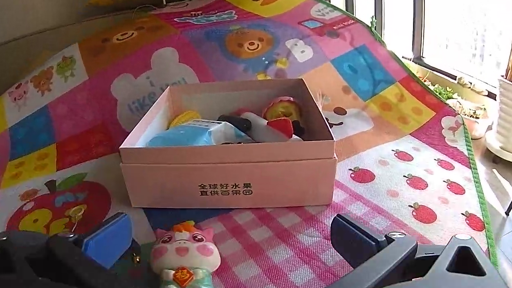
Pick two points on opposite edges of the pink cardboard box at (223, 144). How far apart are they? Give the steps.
True size ≈ 19.1 cm
Edge pixels: (120, 149), (334, 140)
Size in the image = sqrt((334 - 120)^2 + (149 - 140)^2) = 214 px
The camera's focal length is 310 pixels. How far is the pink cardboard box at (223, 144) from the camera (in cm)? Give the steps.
Depth = focal length * true size / size in the image = 310 * 19.1 / 214 = 27.7 cm
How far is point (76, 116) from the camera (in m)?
0.487
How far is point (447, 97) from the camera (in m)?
1.697
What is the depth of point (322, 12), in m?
0.600
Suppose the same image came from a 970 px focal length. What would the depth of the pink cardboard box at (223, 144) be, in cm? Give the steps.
Depth = focal length * true size / size in the image = 970 * 19.1 / 214 = 86.6 cm
